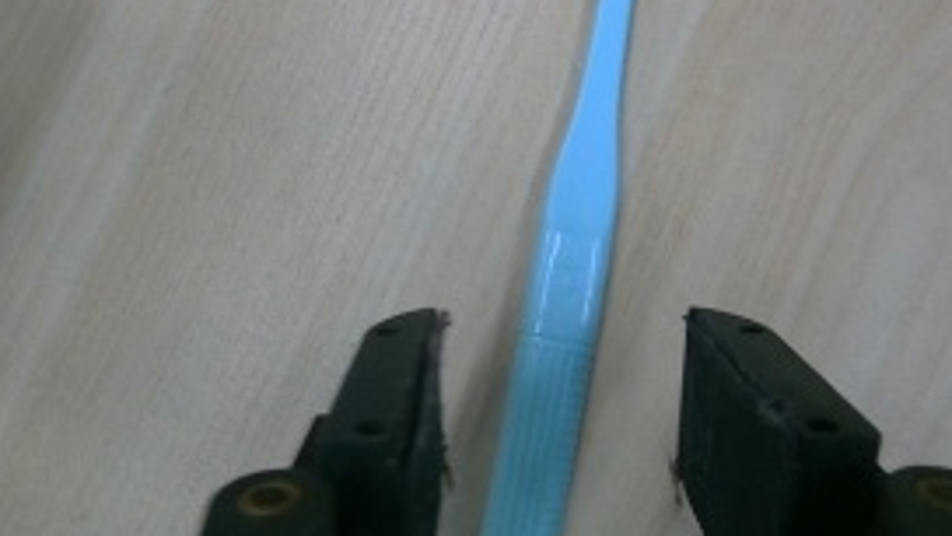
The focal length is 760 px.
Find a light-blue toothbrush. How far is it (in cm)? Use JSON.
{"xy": [565, 331], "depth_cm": 12.5}
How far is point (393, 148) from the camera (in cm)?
13.2
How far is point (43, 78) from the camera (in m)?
0.133
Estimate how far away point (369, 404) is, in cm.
7.8
